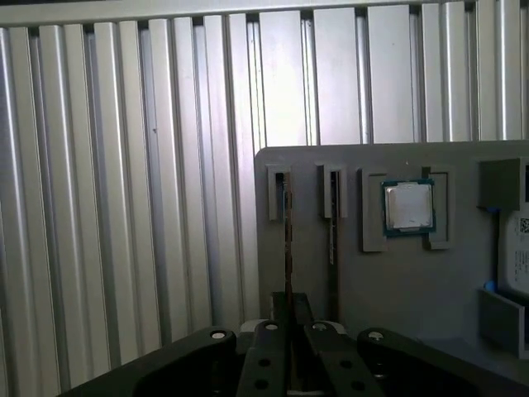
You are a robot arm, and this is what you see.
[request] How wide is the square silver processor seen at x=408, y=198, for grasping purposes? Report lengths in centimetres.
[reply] Roughly 3.2 cm
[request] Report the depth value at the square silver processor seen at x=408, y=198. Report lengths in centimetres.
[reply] Roughly 22.0 cm
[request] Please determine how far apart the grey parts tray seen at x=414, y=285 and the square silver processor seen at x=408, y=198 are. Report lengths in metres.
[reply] Roughly 0.065 m
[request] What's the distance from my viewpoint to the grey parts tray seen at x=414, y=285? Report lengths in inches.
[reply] Roughly 9.2 in
